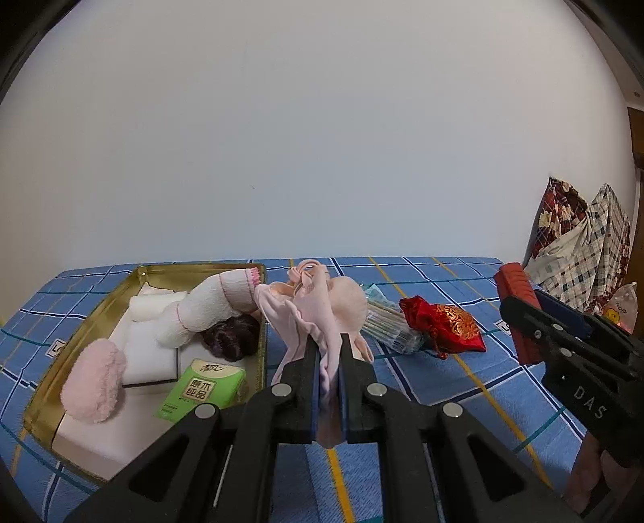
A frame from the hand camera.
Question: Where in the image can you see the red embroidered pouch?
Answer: <443, 328>

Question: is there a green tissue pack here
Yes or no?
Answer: Yes.

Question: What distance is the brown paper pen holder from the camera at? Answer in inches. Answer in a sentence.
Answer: No brown paper pen holder in view, so I can't say.

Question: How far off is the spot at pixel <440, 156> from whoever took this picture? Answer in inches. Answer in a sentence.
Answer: It's about 16.9 inches away.

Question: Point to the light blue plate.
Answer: This photo doesn't show any light blue plate.

